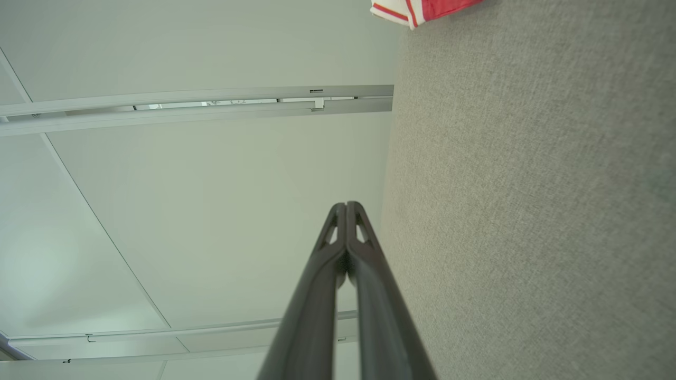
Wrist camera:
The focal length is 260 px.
Who's closer to the camera, the spot at pixel 580,127 or the spot at pixel 302,27?
The spot at pixel 580,127
Estimate the distance between the camera and the spot at pixel 500,128. Report lengths in cm.
18.0 centimeters
distance camera the spot at pixel 164,326
Report lengths in cm.
112.0 centimeters
40 centimeters — is the spot at pixel 127,228 closer than that to the camera? Yes or no?
No
Between the spot at pixel 143,258 and the spot at pixel 302,27, what's the distance? Report lengths in cm.
93.8 centimeters
